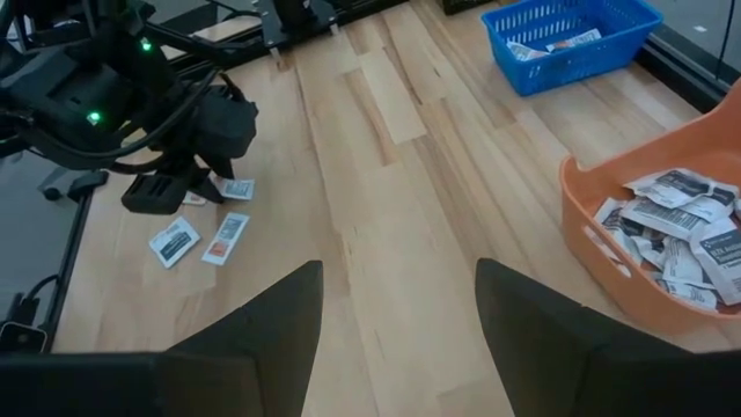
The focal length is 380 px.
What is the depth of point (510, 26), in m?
0.468
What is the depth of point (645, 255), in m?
0.300
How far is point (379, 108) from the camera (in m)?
0.492
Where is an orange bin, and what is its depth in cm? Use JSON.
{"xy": [701, 148], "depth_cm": 32.9}
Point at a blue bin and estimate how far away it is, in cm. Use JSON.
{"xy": [536, 22], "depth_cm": 46.9}
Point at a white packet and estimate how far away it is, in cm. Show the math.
Position in the image: (178, 238)
Opposite edges: (157, 255), (191, 228)
Size in pixels = sqrt((191 - 157)^2 + (255 - 228)^2) = 43 px
True size: about 5.0 cm
Distance = focal length * true size / size in pixels = 380 * 5.0 / 43 = 44.2 cm
